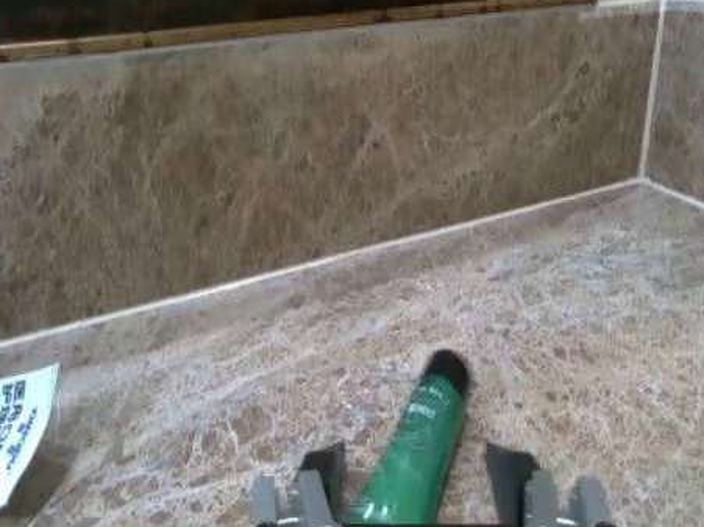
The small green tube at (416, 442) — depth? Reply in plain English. 211 mm, roughly.
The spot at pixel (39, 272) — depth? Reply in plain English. About 329 mm.
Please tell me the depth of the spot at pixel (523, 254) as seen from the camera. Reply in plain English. The spot at pixel (523, 254) sits about 371 mm away.
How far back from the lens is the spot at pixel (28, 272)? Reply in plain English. 327 mm.
